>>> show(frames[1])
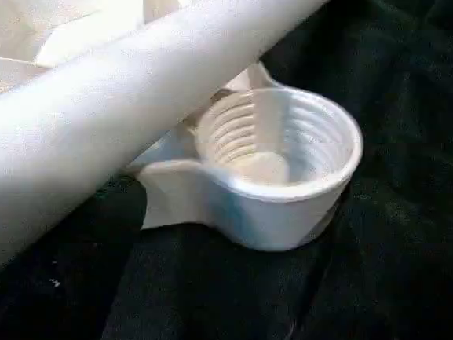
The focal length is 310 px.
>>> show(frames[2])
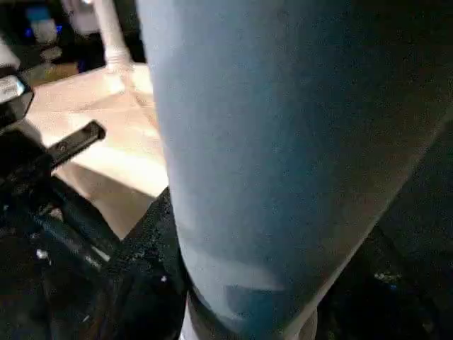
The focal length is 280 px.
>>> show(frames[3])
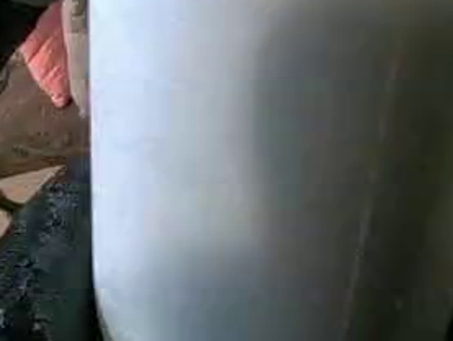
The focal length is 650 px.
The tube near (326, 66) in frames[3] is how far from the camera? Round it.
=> The distance between the lens and the tube near (326, 66) in frames[3] is 5 cm.
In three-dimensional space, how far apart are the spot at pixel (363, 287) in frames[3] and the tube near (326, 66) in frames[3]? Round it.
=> Measured in 3D, the distance from the spot at pixel (363, 287) in frames[3] to the tube near (326, 66) in frames[3] is 2 cm.
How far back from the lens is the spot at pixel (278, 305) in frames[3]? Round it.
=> The distance from the camera to the spot at pixel (278, 305) in frames[3] is 6 cm.
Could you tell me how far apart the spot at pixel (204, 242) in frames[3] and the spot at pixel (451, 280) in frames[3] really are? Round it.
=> Measured in 3D, the distance from the spot at pixel (204, 242) in frames[3] to the spot at pixel (451, 280) in frames[3] is 3 cm.
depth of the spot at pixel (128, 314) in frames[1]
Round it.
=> The spot at pixel (128, 314) in frames[1] is at a depth of 12 cm.
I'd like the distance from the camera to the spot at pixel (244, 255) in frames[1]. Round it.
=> The spot at pixel (244, 255) in frames[1] has a depth from the camera of 12 cm.
